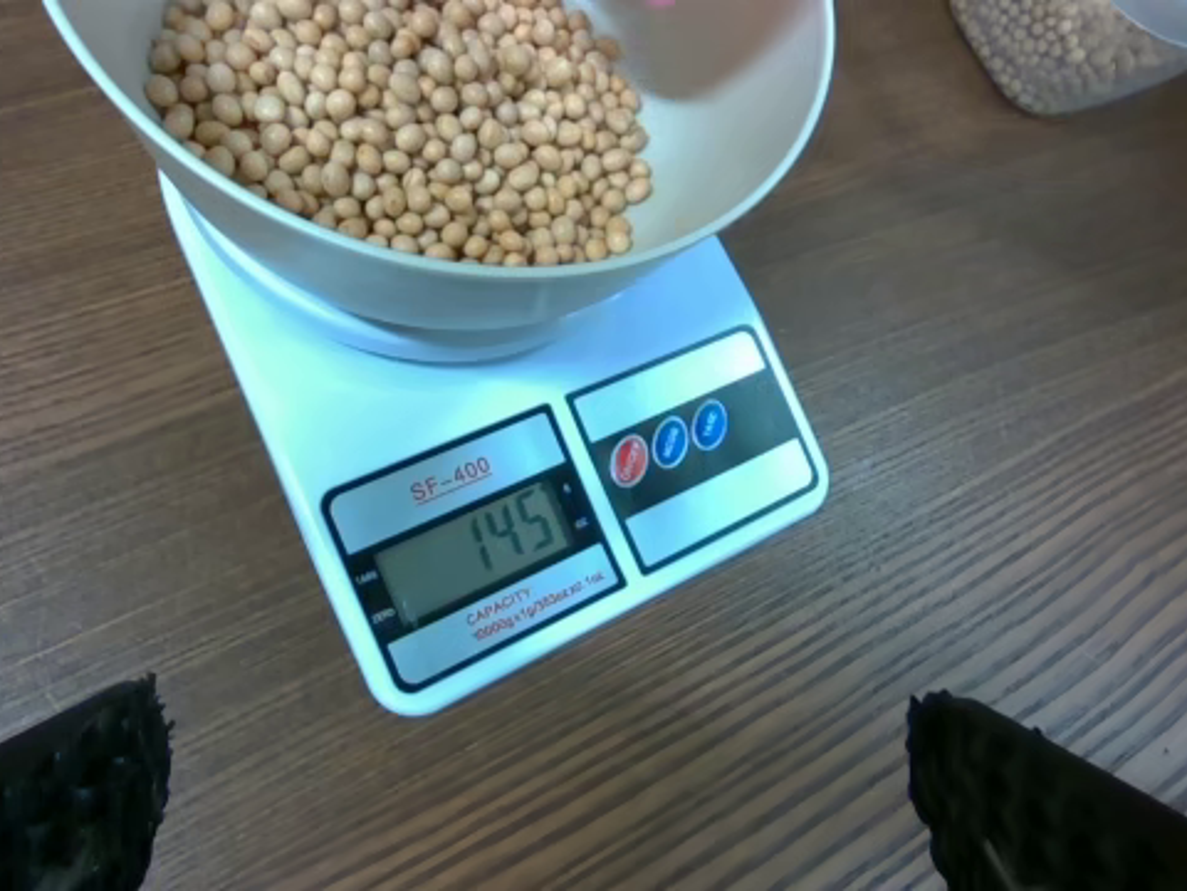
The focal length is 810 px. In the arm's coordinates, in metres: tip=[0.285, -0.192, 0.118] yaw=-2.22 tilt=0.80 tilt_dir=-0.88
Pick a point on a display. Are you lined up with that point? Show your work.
Display: pixel (483, 535)
Spot straight below the gripper: (442, 720)
Gap right in the picture ≈ 0.007 m
Gap up in the picture ≈ 0.047 m
Picture right, in the arm's axes = (cos(yaw), sin(yaw)) = (cos(-2.22), sin(-2.22)) = (-0.605, -0.797)
Picture up, in the arm's axes = (-sin(yaw), cos(yaw)) = (0.797, -0.605)
Move = gap right · picture right + gap up · picture up = 0.007 · (-0.605, -0.797) + 0.047 · (0.797, -0.605) = (0.033, -0.034) m
New position = tip + move = (0.285, -0.192) + (0.033, -0.034) = (0.318, -0.226) m
Distance to move = √(0.033² + (-0.034)²) = 0.047 m
Lined up (within 0.02 m)? 0.047 ≥ 0.02, so no
